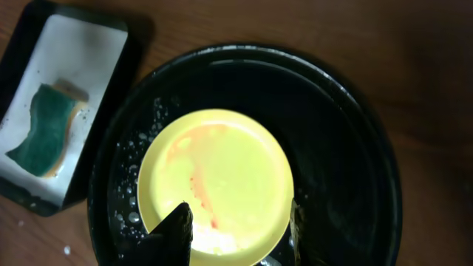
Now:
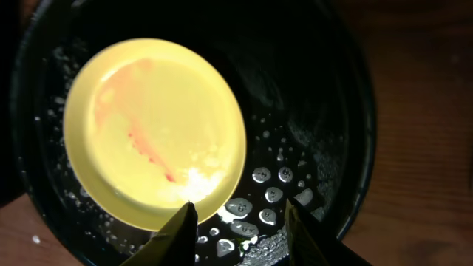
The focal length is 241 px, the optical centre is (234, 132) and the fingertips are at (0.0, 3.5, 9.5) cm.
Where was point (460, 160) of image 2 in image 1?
out of view
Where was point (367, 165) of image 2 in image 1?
[390, 257]
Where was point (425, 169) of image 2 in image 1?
out of view
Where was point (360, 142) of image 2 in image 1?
[385, 236]
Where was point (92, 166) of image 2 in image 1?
[151, 195]
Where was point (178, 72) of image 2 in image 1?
[246, 140]
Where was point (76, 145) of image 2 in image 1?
[145, 173]
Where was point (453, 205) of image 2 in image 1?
out of view
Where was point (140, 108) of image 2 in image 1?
[207, 160]
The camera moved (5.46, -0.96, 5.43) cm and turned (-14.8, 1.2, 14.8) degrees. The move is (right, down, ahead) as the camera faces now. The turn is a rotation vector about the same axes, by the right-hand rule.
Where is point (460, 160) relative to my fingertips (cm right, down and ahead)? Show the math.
Same point in image 1: out of view, so can't triangulate
Depth by eye ≈ 20.0 cm
Right of the camera ≈ 19.0 cm
Down from the camera ≈ 2.4 cm
Offset = (right, down, depth) − fingertips = (19.0, 2.4, 20.0) − (0.0, 3.5, 9.5) = (19.0, -1.1, 10.5) cm
Between the fingers? no
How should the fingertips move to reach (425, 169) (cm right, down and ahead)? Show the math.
Same point in image 1: out of view, so can't triangulate
Depth by eye ≈ 20.6 cm
Right of the camera ≈ 16.6 cm
Down from the camera ≈ 3.3 cm
Offset = (right, down, depth) − fingertips = (16.6, 3.3, 20.6) − (0.0, 3.5, 9.5) = (16.6, -0.2, 11.1) cm
Between the fingers? no
